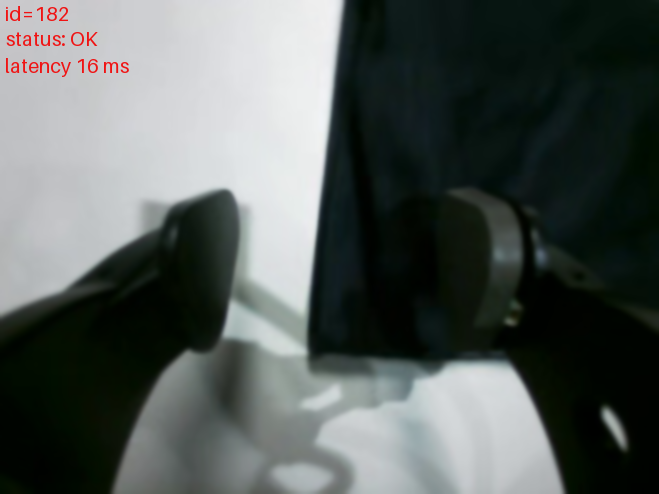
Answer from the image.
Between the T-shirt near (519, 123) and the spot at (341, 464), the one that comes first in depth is the T-shirt near (519, 123).
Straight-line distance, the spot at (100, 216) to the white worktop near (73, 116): 4 cm.
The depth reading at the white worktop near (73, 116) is 15 cm.
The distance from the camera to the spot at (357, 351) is 17 cm.
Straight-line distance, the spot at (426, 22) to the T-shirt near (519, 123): 6 cm.
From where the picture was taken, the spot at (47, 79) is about 15 cm away.
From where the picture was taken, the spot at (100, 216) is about 16 cm away.
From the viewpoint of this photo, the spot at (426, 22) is 15 cm away.
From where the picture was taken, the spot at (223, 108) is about 15 cm away.
